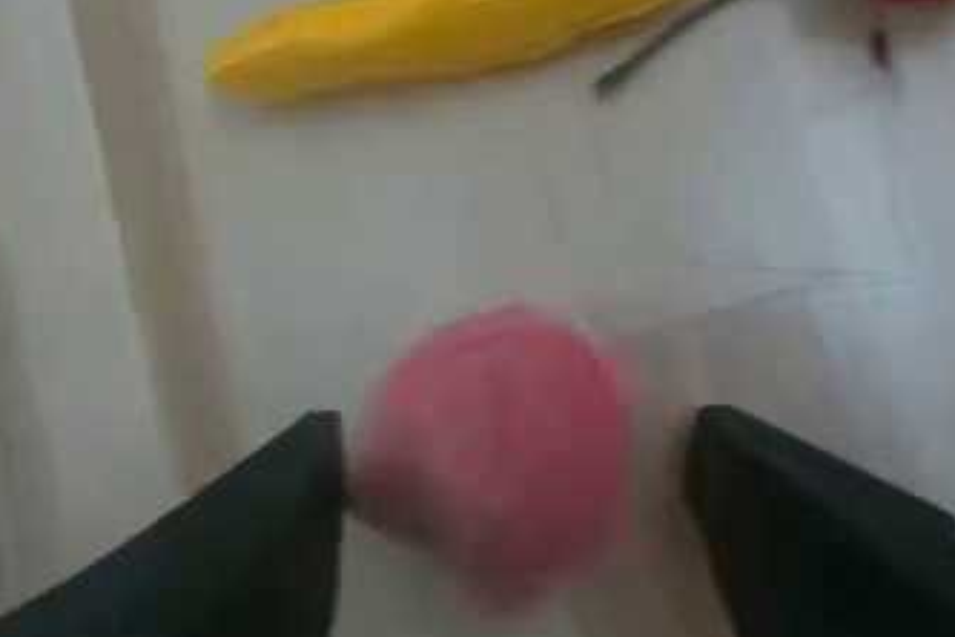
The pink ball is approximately 0.030 m in width.
